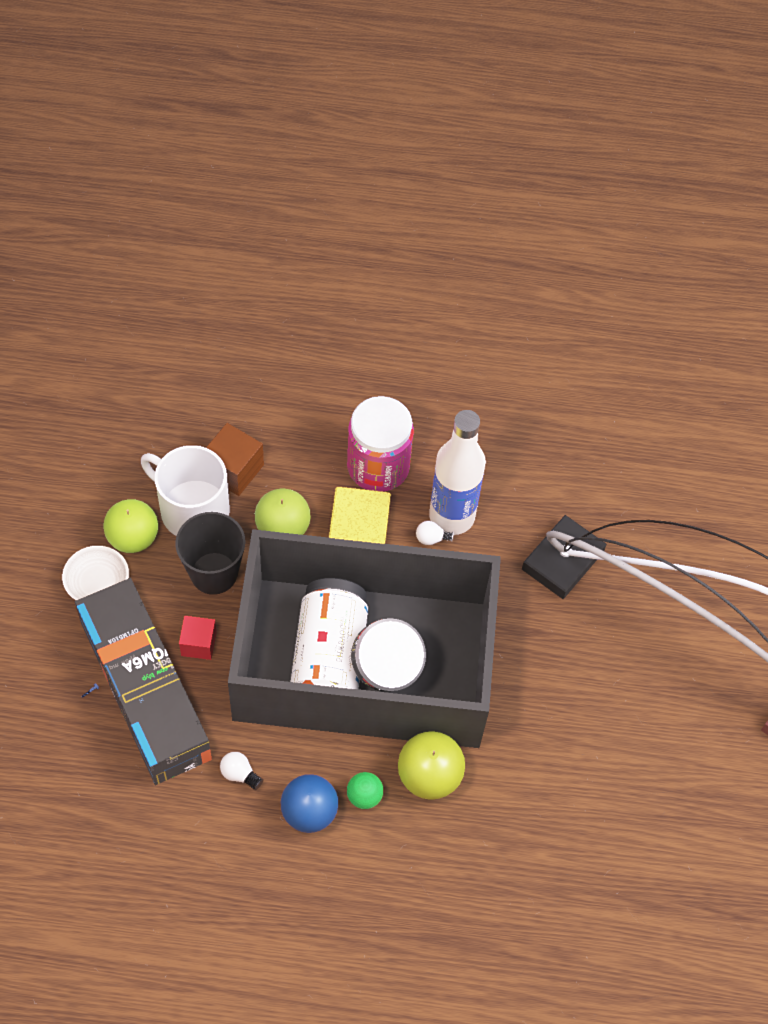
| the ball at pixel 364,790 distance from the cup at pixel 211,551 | 1.2ft. |
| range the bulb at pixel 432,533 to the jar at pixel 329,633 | 0.7ft. |
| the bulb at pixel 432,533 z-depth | 6.7ft. |
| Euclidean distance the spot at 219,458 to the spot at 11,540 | 0.9ft. |
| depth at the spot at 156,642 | 6.3ft. |
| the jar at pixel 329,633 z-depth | 6.3ft. |
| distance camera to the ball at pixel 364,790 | 6.1ft. |
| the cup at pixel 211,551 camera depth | 6.7ft. |
